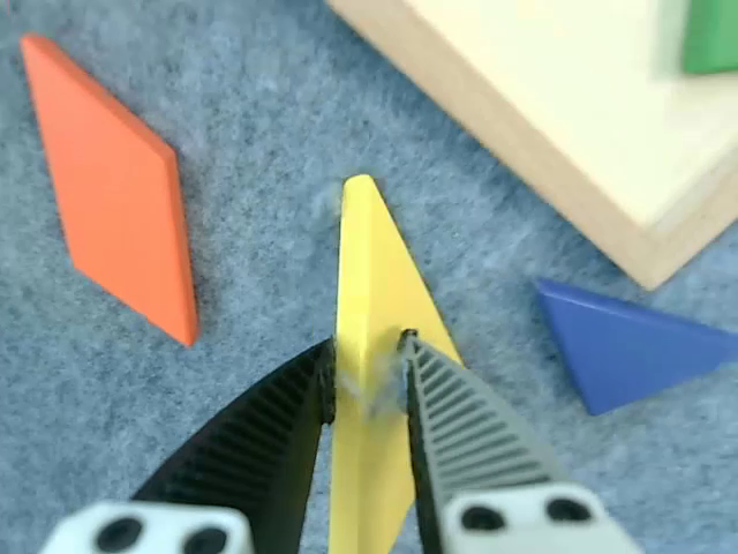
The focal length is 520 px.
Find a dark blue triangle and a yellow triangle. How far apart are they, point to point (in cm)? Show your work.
Dark blue triangle: pixel (629, 347), depth: about 14.1 cm
Yellow triangle: pixel (369, 266), depth: about 12.1 cm
Offset across the image: about 7.3 cm
Depth offset = 14.1 - 12.1 = 2.0 cm
Distance = sqrt(offset across the image^2 + depth offset^2) = sqrt(7.3^2 + 2.0^2) = 7.6 cm
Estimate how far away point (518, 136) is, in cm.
11.7
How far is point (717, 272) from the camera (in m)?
0.142
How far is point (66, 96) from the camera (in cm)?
10.6
